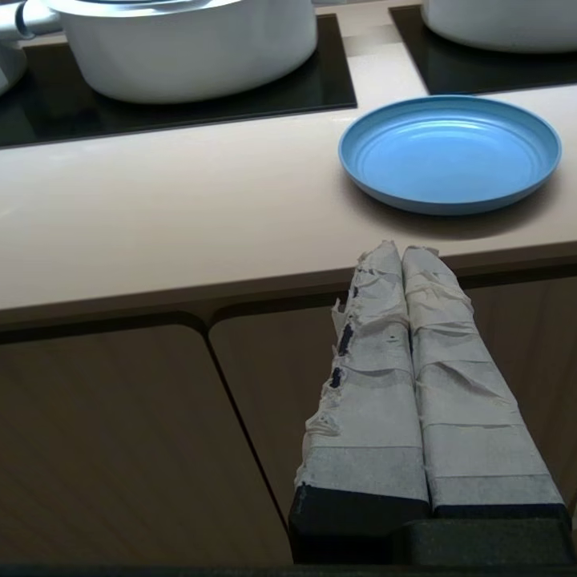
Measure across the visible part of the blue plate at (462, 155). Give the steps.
True span: about 19.4 cm
Opposite edges: (340, 155), (560, 155)
Span in the image = 560 - 340 = 220 px
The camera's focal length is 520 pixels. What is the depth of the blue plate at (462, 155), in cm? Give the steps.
Depth = focal length * true span / span in the image = 520 * 19.4 / 220 = 45.9 cm
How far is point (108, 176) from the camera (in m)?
0.53
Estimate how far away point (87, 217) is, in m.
0.48
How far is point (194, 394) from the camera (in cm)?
47.4
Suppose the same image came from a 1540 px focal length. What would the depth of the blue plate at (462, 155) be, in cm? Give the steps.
Depth = focal length * true span / span in the image = 1540 * 19.4 / 220 = 135.8 cm
